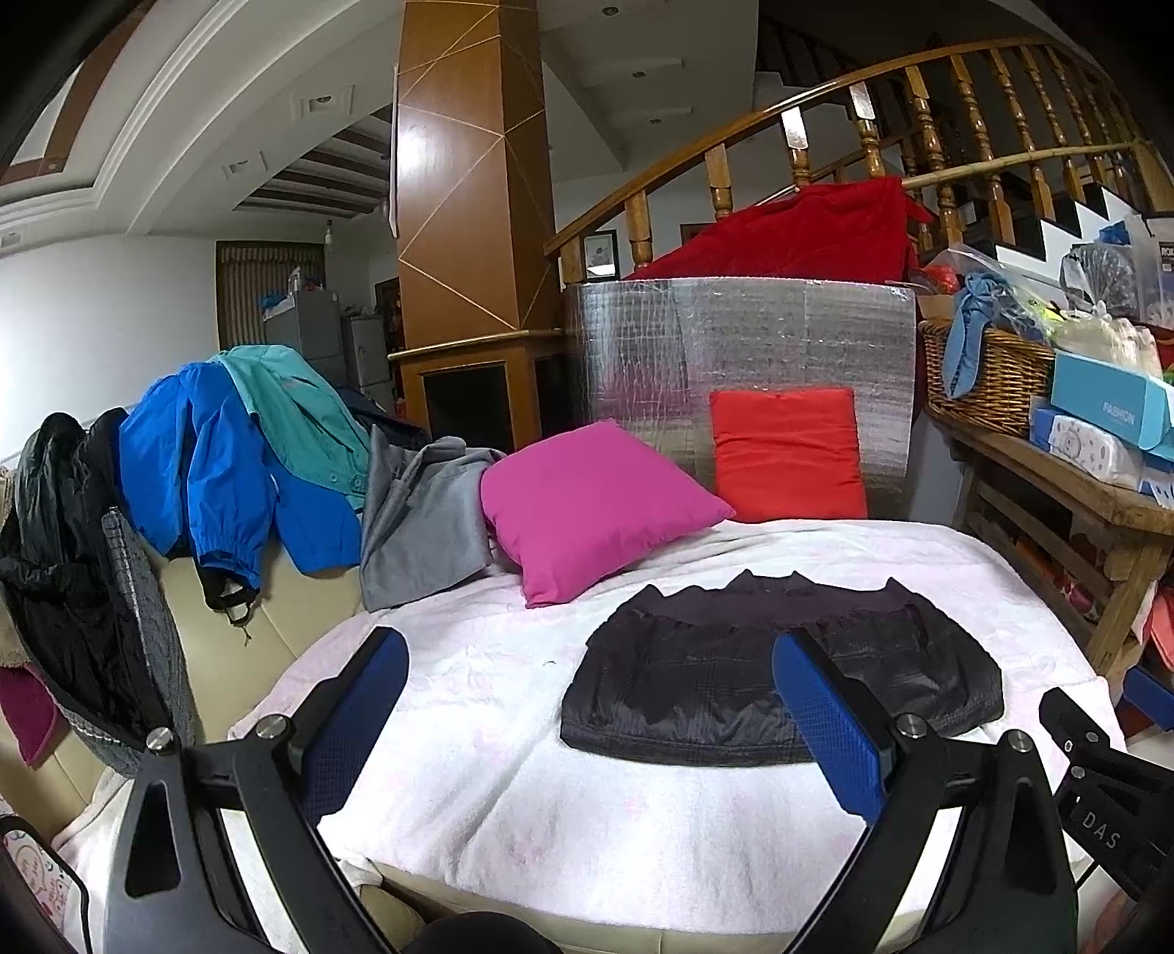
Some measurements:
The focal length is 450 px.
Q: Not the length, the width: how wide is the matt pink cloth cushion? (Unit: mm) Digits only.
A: 379
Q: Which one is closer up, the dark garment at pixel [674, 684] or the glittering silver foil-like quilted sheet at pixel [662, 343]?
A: dark garment
